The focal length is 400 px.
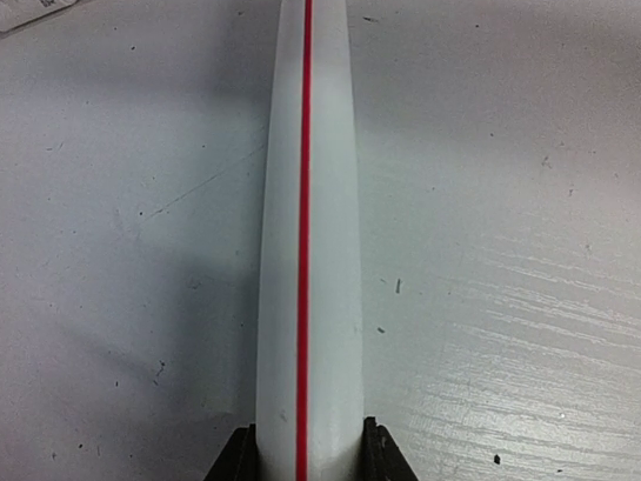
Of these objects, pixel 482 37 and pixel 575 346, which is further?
pixel 482 37

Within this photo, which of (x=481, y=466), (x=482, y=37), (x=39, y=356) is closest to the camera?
(x=481, y=466)

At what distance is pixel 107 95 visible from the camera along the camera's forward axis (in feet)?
0.49

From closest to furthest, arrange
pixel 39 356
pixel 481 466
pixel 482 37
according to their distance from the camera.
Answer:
pixel 481 466, pixel 39 356, pixel 482 37

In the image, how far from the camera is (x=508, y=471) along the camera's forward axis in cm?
8.7

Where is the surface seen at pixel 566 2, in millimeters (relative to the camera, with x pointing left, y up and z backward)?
(-121, 116, -147)

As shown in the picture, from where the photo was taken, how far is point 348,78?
0.420 feet

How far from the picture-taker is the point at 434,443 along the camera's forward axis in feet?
0.30

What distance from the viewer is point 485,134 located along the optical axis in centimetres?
12.4

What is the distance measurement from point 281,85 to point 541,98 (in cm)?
9.5

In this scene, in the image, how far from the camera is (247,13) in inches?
6.23

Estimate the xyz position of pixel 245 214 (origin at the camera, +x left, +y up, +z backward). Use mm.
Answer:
(23, 8, -122)

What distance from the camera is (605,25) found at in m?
0.14

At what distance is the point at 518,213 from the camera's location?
0.11m

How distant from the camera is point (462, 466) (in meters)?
0.09

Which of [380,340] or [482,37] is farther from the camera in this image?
[482,37]

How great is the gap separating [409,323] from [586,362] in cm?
5.5

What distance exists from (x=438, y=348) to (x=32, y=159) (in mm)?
176

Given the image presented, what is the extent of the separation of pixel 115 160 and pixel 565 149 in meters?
0.16

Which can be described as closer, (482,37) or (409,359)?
(409,359)

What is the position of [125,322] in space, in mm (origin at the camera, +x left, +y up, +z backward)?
(61, -26, -113)

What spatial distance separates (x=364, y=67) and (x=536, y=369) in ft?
0.38

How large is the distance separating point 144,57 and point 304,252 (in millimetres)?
127
